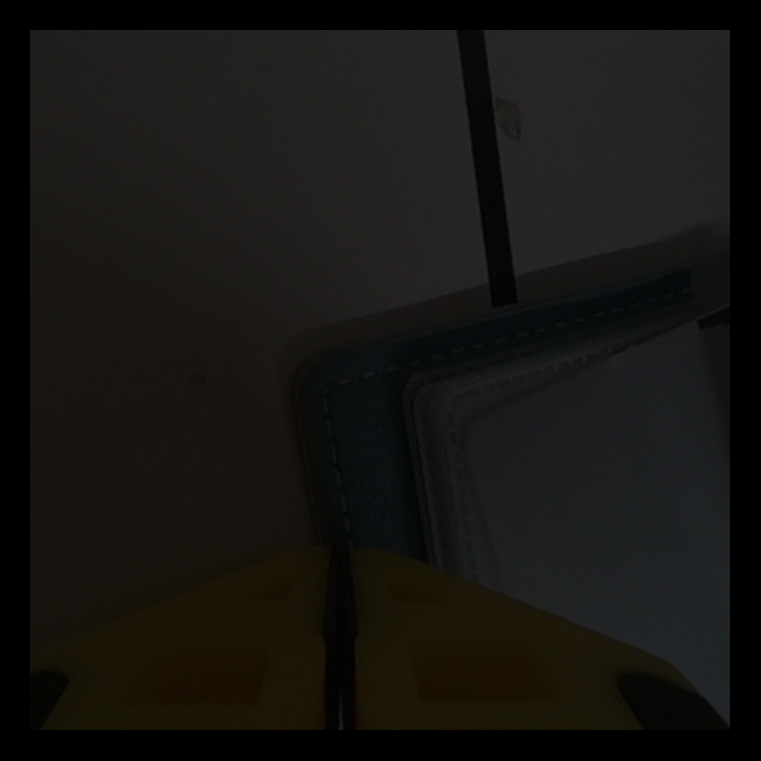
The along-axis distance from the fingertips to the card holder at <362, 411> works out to 7 millimetres.
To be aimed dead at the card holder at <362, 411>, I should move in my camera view up.
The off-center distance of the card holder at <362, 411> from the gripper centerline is 2 millimetres right.
